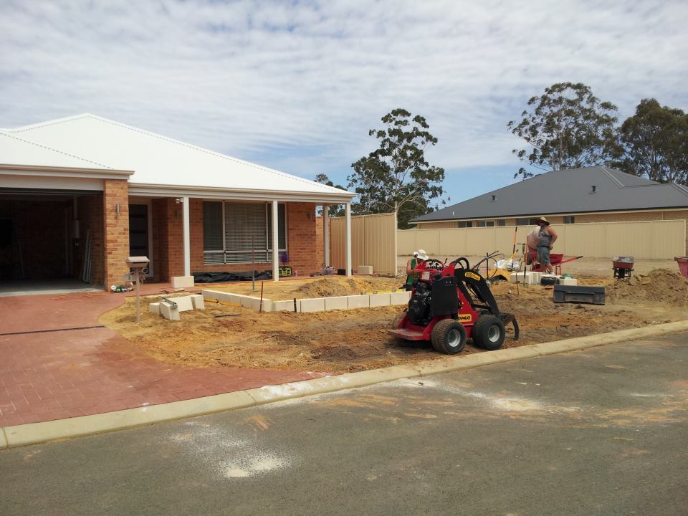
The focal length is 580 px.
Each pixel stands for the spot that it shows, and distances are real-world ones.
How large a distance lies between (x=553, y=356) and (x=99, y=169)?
10.9 meters

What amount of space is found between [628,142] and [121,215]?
50025mm

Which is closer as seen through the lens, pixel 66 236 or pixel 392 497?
pixel 392 497

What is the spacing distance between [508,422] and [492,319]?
3.06 m

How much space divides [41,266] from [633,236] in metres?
25.6

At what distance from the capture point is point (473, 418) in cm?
528

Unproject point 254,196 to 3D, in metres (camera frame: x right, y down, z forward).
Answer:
(-2.61, -1.78, 16.72)

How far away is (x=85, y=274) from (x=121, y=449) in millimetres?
12836

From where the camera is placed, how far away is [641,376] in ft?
22.5

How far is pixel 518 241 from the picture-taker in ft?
106

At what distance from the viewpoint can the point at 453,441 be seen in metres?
4.70

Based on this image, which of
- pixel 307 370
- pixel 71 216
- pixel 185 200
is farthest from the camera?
pixel 71 216

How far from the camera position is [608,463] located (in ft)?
13.9

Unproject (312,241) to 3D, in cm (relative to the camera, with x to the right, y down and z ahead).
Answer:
(-107, -57, 1934)

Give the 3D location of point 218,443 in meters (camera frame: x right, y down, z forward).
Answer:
(-1.02, 1.52, 4.72)

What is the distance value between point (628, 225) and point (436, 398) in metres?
25.8

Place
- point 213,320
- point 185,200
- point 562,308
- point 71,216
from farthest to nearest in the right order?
1. point 71,216
2. point 185,200
3. point 562,308
4. point 213,320

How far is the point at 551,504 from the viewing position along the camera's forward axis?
3.60 m

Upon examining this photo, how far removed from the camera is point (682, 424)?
5.09 meters

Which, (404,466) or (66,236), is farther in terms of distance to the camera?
(66,236)

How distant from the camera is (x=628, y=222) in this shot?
91.8 feet

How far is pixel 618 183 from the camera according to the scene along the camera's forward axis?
35.8 m

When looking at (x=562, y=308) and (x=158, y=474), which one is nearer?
(x=158, y=474)
